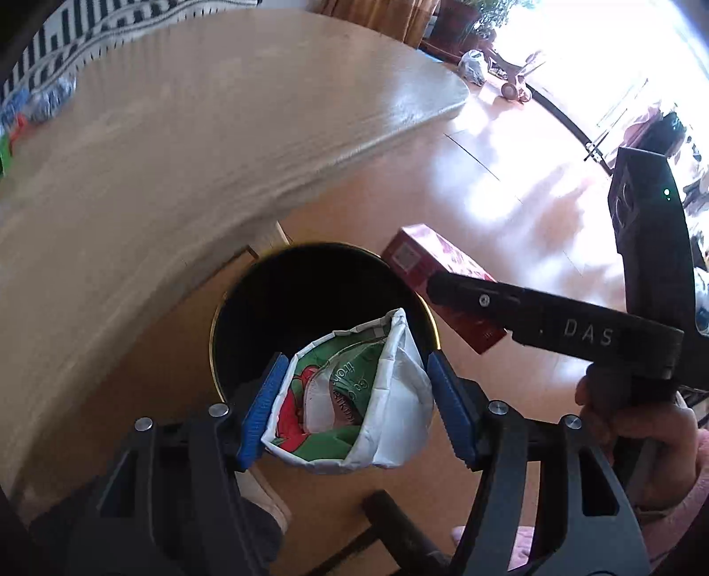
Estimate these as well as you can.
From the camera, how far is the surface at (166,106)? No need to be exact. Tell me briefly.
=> The range from the camera to the surface at (166,106) is 4 in.
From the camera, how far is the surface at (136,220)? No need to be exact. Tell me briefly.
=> The range from the camera to the surface at (136,220) is 3 in.
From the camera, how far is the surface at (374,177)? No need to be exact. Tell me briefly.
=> The range from the camera to the surface at (374,177) is 32 in.
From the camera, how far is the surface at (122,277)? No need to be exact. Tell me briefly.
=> The range from the camera to the surface at (122,277) is 3 in.
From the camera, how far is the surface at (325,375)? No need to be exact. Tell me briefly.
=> The range from the camera to the surface at (325,375) is 4 in.
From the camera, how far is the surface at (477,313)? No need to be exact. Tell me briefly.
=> The range from the camera to the surface at (477,313) is 6 in.
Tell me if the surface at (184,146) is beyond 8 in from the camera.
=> no
